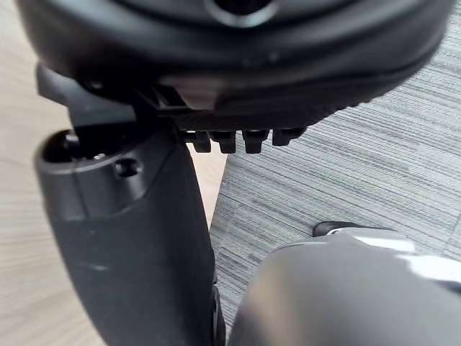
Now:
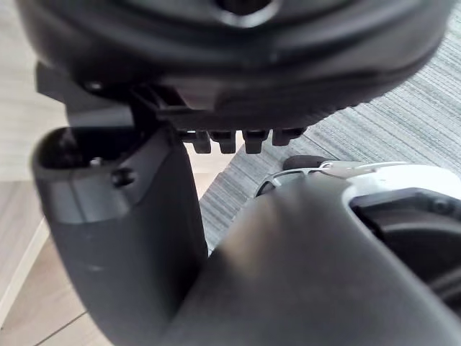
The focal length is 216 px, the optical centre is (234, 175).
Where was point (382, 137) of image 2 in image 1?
[310, 194]
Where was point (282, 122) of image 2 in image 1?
on the gripper
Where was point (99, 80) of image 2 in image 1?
on the gripper
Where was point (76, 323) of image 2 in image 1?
out of view
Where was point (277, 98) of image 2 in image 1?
on the gripper
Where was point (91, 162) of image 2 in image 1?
on the gripper
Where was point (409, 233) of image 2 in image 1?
out of view
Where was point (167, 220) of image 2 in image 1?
on the gripper
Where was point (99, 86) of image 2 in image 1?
on the gripper
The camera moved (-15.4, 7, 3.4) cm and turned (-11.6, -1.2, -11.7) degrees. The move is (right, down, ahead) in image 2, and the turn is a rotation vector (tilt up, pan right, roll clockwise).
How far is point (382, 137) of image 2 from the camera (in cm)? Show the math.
Same point in image 1: (310, 194)
Lens distortion: small
With the camera's turn undone = (310, 194) rotated by (11.6, 1.2, 11.7) degrees = (314, 166)
Parallax in x = 314 − 382 = -68 px
Pixels from centre = 314 − 234 = 80 px
Depth = (focal length × move right − pixels from centre × move ahead) / parallax = (216 × (-15.4) − 80 × 3.4) / (-68) = (-3326.4 − 272) / (-68) = -3598.4 / (-68) = 52.9 cm
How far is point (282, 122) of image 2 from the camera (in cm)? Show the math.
Same point in image 1: it moves with the camera, so can't triangulate
Depth ≈ 7.4 cm
